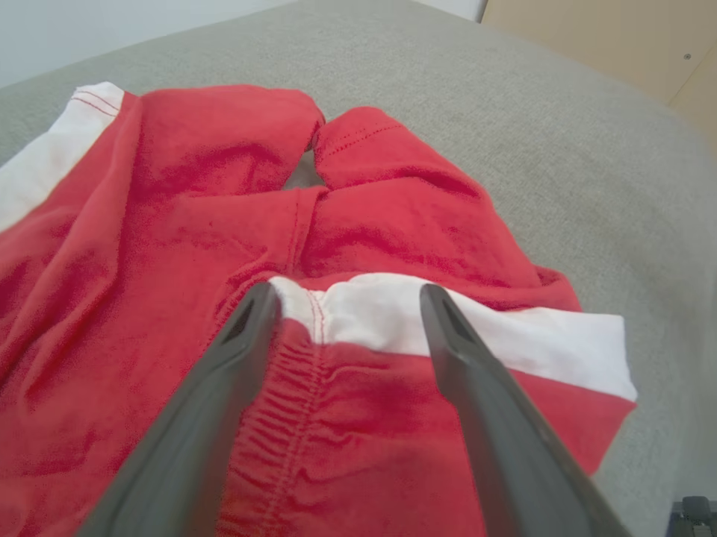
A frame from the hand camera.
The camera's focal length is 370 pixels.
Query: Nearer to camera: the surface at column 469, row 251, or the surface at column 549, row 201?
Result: The nearer one is the surface at column 469, row 251.
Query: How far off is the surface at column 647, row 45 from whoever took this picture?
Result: 0.853 m.
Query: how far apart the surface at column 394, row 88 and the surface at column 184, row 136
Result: Close to 0.206 m.
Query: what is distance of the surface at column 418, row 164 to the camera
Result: It's 0.165 m away.
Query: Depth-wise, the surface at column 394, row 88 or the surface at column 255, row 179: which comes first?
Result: It looks like the surface at column 255, row 179 is nearer.
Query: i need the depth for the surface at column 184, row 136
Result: 0.155 m, roughly.
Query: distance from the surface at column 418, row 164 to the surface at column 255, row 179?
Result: Close to 0.074 m.
